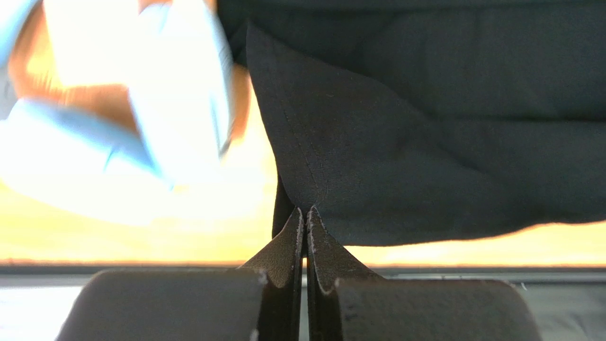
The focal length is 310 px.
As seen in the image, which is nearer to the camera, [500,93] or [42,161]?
[42,161]

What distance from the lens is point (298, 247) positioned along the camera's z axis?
3.77 inches

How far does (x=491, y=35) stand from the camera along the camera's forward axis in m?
0.28

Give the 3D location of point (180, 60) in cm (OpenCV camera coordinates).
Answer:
(-7.7, -6.9, 18.6)

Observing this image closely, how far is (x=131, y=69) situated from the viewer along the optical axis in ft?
0.71

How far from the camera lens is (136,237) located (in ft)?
1.01

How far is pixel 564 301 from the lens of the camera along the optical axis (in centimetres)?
37.4

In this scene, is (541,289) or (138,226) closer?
(138,226)

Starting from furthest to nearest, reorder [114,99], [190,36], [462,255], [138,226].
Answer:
[462,255] → [138,226] → [114,99] → [190,36]

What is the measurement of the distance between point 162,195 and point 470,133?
0.28 meters

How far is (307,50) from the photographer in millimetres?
272

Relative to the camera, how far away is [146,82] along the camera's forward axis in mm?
187

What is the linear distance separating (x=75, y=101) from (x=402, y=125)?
296mm

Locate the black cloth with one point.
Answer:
(306, 213)

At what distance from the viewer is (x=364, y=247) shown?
33.4cm

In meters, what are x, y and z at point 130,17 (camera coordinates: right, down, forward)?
(-0.120, -0.106, 0.207)

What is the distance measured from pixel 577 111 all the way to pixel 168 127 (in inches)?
14.86

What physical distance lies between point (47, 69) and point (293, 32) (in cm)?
21.4
